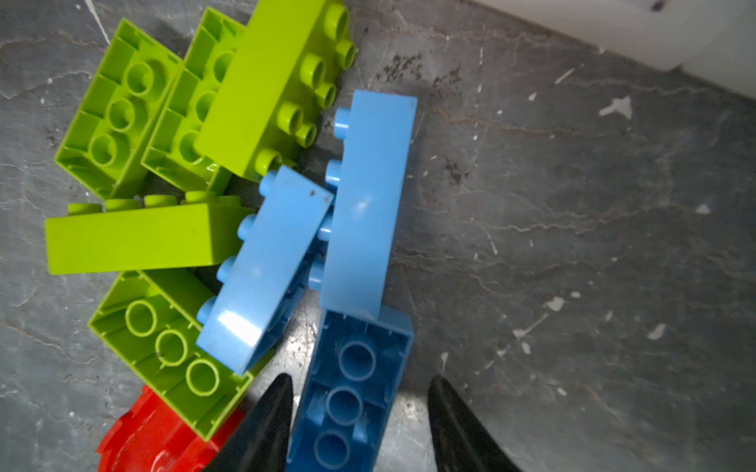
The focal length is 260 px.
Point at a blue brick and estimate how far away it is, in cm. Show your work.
Location: (245, 318)
Edge pixels: (221, 362), (309, 181)
Size in the image = sqrt((309 - 221)^2 + (362 - 181)^2) = 201 px
Physical size ≈ 6.3 cm
Depth = focal length * physical size / size in the image = 260 * 6.3 / 201 = 8.1 cm
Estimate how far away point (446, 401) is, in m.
0.081
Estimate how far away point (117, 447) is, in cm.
11.1
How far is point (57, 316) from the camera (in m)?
0.132
